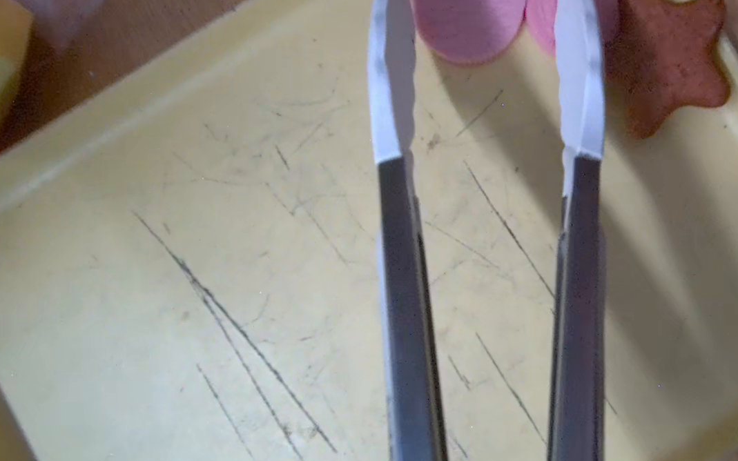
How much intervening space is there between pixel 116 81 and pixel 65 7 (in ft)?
0.111

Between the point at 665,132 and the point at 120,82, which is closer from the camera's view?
the point at 665,132

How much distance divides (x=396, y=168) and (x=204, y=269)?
4.47 inches

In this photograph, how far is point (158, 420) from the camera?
0.653ft

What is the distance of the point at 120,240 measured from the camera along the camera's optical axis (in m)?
0.209

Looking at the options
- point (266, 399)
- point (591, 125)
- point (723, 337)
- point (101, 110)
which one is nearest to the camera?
point (591, 125)

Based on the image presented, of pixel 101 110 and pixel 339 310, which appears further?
pixel 101 110

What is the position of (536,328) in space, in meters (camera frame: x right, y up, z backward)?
(0.063, -0.034, -0.164)

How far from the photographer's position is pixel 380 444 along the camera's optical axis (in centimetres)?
17.5

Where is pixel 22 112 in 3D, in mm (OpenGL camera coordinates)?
(-130, 42, -227)

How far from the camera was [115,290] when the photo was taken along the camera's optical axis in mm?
208

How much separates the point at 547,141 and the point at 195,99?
5.41 inches

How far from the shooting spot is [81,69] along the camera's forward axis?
22.2cm

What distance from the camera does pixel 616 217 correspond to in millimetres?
159

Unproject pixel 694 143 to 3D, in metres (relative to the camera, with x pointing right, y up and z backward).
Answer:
(0.123, 0.032, -0.154)

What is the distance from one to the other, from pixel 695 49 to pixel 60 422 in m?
0.269

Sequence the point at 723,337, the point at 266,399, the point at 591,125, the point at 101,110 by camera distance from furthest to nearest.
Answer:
1. the point at 101,110
2. the point at 266,399
3. the point at 723,337
4. the point at 591,125

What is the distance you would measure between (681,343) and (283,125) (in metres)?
0.171

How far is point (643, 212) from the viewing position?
0.515ft

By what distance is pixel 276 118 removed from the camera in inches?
7.77

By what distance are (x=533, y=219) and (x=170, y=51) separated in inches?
5.87

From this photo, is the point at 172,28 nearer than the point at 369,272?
No

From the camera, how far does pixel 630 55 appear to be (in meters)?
0.154
